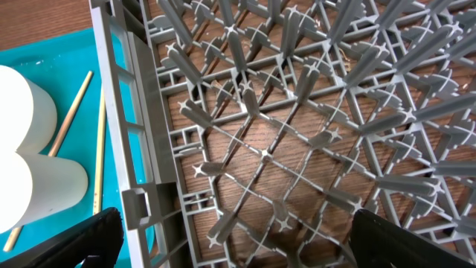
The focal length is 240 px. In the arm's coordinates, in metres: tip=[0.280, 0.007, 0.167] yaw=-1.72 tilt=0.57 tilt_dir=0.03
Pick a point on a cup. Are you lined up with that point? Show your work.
Cup: pixel (37, 194)
Going straight down, the gripper lands at: (253, 187)
Offset right in the picture ≈ -0.192 m
Offset up in the picture ≈ -0.006 m
Picture right, in the arm's axes = (cos(yaw), sin(yaw)) = (cos(-1.72), sin(-1.72)) = (-0.149, -0.989)
Picture up, in the arm's axes = (-sin(yaw), cos(yaw)) = (0.989, -0.149)
Move = offset right × picture right + offset up × picture up = -0.192 × (-0.149, -0.989) + (-0.006) × (0.989, -0.149) = (0.023, 0.191) m
Target = tip + move = (0.280, 0.007) + (0.023, 0.191) = (0.303, 0.198) m
Length of the move = √(0.023² + 0.191²) = 0.192 m
Lined up (within 0.02 m)? 0.192 ≥ 0.02, so no
